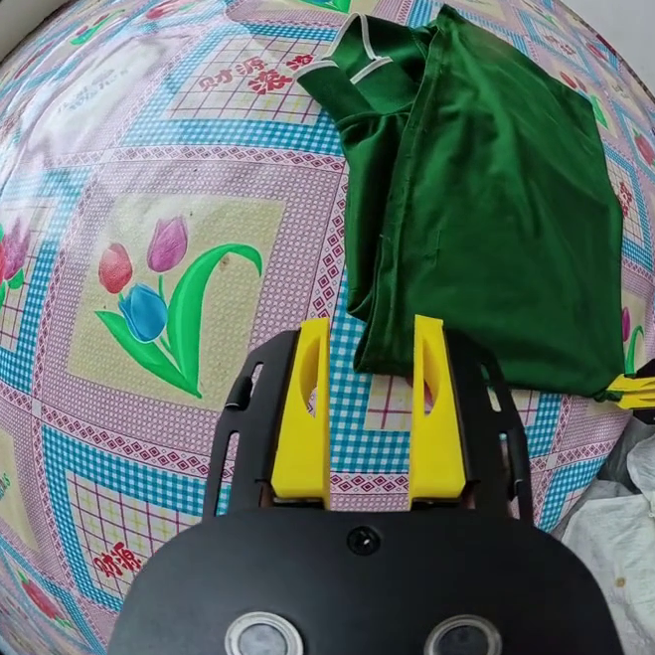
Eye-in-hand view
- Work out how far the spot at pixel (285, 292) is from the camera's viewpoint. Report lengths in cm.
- ~23.3 centimeters
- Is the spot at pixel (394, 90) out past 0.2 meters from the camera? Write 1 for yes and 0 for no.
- 1
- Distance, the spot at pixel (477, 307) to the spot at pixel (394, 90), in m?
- ~0.265 meters
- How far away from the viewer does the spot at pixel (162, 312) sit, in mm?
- ~228 millimeters
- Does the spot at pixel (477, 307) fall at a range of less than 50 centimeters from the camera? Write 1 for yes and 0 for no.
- 1
